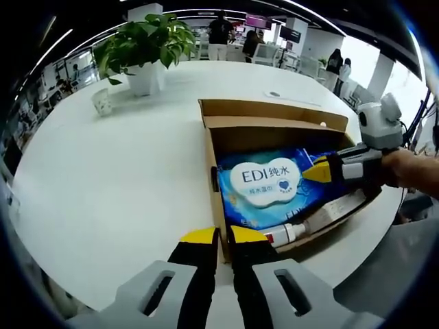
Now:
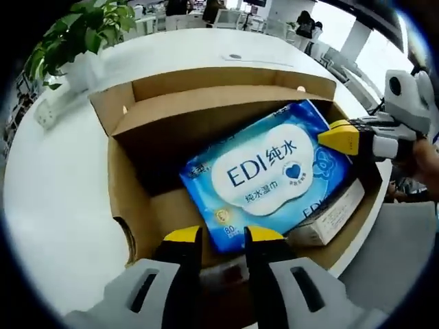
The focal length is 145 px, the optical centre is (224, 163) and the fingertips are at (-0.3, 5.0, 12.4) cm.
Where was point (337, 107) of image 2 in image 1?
[347, 137]
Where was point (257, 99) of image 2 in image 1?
[287, 125]
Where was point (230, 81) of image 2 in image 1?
[270, 113]
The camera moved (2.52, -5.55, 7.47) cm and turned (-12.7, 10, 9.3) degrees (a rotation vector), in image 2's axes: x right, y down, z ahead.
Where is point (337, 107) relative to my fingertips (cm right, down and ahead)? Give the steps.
In image 1: (347, 137)
Lens distortion: too large to triangulate
Depth by eye ≈ 16.5 cm
Right of the camera ≈ 17.8 cm
Down from the camera ≈ -8.7 cm
Offset = (right, down, depth) − fingertips = (17.8, -8.7, 16.5) − (-0.3, 5.0, 12.4) = (18.1, -13.7, 4.1) cm
If I closed now, would that point be between the fingertips? no
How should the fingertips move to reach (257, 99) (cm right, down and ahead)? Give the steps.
In image 1: (287, 125)
Lens distortion: too large to triangulate
Depth by eye ≈ 13.1 cm
Right of the camera ≈ 3.3 cm
Down from the camera ≈ -6.3 cm
Offset = (right, down, depth) − fingertips = (3.3, -6.3, 13.1) − (-0.3, 5.0, 12.4) = (3.6, -11.3, 0.7) cm
If I closed now, would that point be between the fingertips? no
